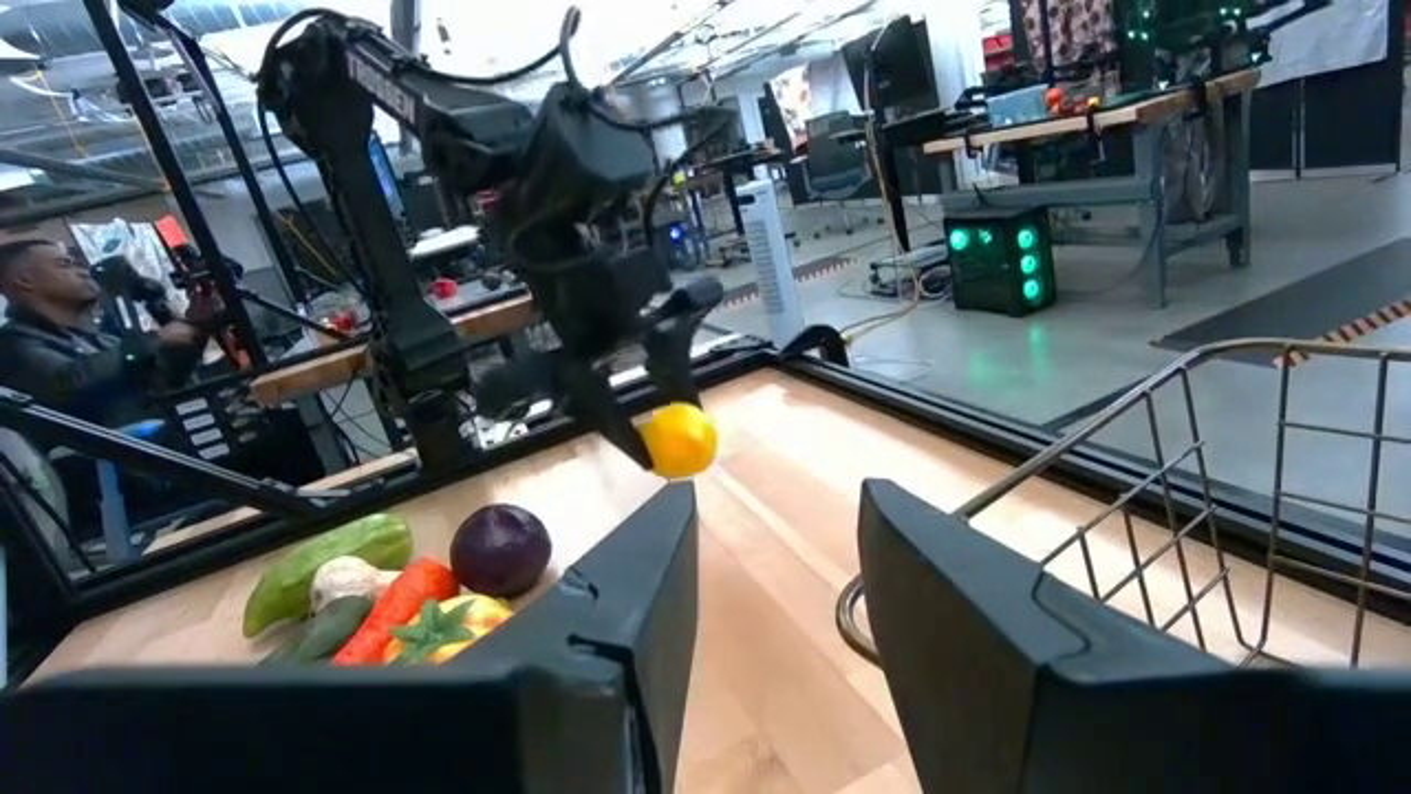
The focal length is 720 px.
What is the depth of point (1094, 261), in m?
4.414
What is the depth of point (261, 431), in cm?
200.2
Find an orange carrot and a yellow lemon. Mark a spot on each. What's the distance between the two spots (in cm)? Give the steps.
Orange carrot: pixel (424, 583), depth ≈ 47.8 cm
Yellow lemon: pixel (677, 431), depth ≈ 46.2 cm
Gap in the image plane ≈ 19.9 cm
Depth gap = 47.8 - 46.2 = 1.6 cm
Total distance = √(gap in the image plane² + depth gap²) = √(19.9² + 1.6²) = 20.0 cm
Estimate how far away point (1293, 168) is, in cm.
460.7
